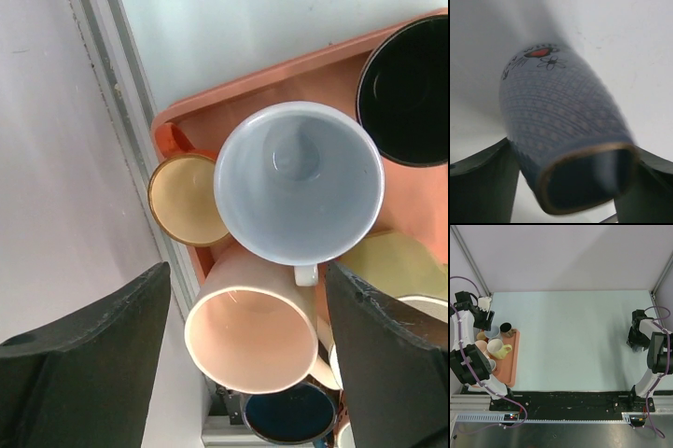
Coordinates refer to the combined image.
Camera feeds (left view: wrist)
**Pick the nearer of the yellow cup at column 417, row 280 and the pale grey cup at column 298, row 182.**
the yellow cup

**The orange tray at column 422, row 200 — depth? Answer in centimeters. No need to be exact.**
26 centimeters

**Depth of the peach cup at column 249, row 336 from the viewer? Answer in centimeters. No need to be exact.**
29 centimeters

